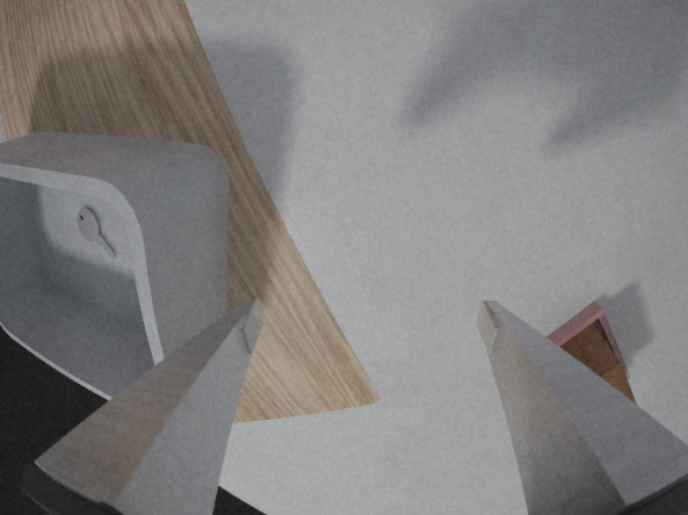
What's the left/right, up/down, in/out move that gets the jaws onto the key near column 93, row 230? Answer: Left by 0.194 meters, up by 0.002 meters, forward by 0.082 meters.
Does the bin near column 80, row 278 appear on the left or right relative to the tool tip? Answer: Left.
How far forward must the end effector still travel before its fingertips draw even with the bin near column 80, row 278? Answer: 0.088 meters.
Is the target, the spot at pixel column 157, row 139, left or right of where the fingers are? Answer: Left.
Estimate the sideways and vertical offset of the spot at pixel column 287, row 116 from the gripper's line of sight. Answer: Left by 0.040 meters, up by 0.056 meters.
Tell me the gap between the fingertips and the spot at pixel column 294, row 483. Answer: 0.343 meters.
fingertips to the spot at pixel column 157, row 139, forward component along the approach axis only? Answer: 0.083 meters.
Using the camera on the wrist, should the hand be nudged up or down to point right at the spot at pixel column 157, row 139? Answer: Up.
